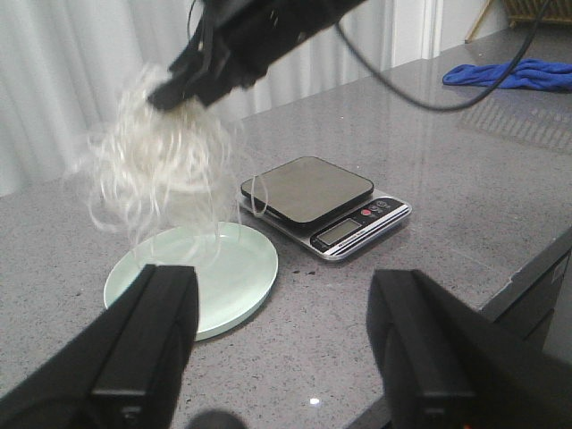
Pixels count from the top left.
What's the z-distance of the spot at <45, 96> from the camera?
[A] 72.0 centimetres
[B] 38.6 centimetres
[A]
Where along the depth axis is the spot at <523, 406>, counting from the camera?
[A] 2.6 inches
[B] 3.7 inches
[A]
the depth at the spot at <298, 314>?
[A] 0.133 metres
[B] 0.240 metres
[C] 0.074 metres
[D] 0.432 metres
[D]
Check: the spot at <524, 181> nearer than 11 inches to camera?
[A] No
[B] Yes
[A]
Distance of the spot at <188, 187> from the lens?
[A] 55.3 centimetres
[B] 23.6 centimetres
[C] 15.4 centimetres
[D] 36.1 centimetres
[D]
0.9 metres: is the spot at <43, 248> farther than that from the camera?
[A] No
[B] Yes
[A]
